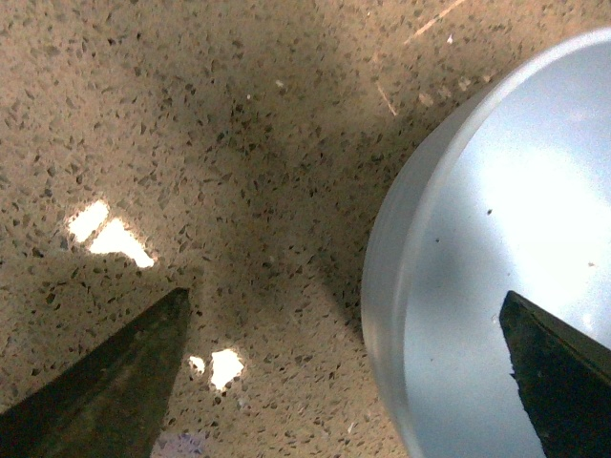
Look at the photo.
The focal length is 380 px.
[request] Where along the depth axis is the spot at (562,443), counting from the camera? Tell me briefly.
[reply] Somewhere near 80 millimeters.
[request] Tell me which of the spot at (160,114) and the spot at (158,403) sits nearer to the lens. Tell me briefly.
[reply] It's the spot at (158,403).
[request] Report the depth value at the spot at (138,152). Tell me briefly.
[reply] 106 millimeters or so.
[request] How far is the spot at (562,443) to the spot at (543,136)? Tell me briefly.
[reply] I get 93 millimeters.
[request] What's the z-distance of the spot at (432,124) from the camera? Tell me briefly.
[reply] Depth: 135 millimeters.
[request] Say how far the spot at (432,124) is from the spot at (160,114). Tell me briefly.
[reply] Straight line: 90 millimeters.
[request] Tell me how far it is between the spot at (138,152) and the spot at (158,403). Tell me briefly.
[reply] About 66 millimeters.
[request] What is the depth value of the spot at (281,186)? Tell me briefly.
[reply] It's roughly 119 millimeters from the lens.
